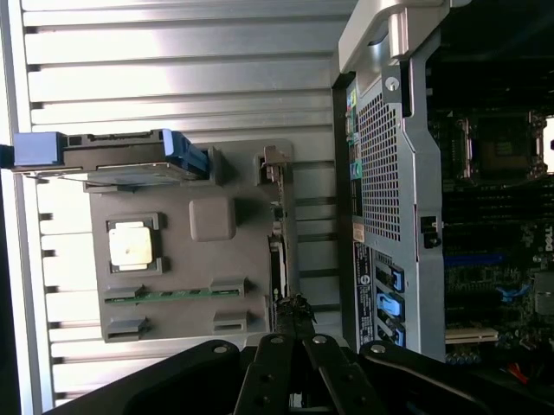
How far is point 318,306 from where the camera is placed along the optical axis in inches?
14.91

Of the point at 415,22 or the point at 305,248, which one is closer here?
the point at 415,22

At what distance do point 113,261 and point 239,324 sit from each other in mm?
145

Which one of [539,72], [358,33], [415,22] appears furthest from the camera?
[539,72]

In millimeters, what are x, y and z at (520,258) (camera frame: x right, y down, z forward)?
(265, 51, 365)

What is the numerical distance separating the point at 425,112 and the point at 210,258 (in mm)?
251

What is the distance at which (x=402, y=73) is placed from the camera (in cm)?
22.1

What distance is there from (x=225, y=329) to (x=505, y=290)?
301 mm

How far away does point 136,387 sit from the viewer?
0.268ft

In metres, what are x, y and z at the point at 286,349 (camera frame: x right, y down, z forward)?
(0.003, 0.041, 0.102)

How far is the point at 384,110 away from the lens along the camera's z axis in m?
0.253

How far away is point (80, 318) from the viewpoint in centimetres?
37.3

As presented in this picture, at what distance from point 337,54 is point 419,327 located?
257 millimetres

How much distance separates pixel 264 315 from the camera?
0.369 metres

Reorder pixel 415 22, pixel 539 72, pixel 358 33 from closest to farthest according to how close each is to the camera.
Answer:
pixel 415 22 < pixel 358 33 < pixel 539 72

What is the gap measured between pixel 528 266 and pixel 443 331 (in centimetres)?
23.0

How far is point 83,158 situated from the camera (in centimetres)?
21.3

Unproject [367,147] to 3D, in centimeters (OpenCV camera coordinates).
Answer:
(8.0, -5.6, 29.7)

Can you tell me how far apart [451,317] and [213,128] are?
1.079ft

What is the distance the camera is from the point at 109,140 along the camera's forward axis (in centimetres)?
21.5

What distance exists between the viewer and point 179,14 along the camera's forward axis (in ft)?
1.193

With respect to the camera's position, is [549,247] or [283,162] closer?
[283,162]
